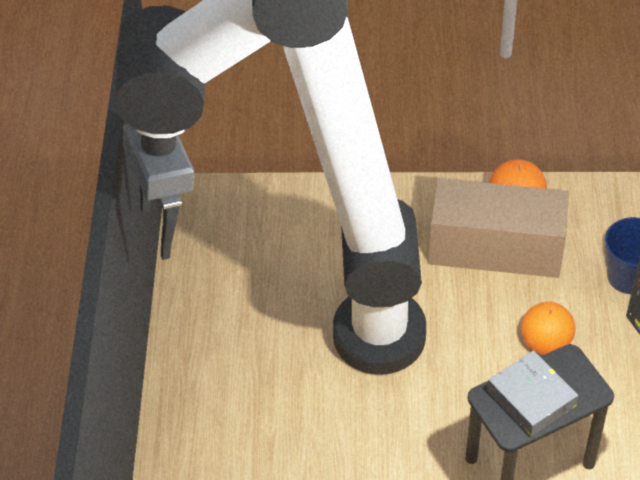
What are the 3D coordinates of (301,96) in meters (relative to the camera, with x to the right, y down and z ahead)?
(-0.021, -0.160, 1.678)

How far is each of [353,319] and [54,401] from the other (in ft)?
3.58

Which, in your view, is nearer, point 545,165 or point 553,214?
point 553,214

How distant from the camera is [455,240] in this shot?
2.10 m

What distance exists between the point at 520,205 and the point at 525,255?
7.1cm

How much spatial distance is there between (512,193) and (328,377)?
0.37m

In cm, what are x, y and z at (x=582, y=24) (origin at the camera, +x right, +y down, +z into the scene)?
(62.4, -51.2, 357.9)

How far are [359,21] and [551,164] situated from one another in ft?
2.05

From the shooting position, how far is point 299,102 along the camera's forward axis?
135.35 inches

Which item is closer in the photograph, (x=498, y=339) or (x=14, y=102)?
(x=498, y=339)

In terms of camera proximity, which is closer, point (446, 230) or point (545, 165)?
point (446, 230)

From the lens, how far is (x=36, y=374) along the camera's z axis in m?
2.98

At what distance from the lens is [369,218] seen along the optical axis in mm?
1820

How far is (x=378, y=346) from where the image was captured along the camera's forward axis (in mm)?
2025

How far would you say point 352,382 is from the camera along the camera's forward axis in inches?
79.99

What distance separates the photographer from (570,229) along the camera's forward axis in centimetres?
219.1

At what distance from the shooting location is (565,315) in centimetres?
201.7

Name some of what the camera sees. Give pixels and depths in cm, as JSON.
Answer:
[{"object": "box", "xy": [532, 393], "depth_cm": 179.8}]
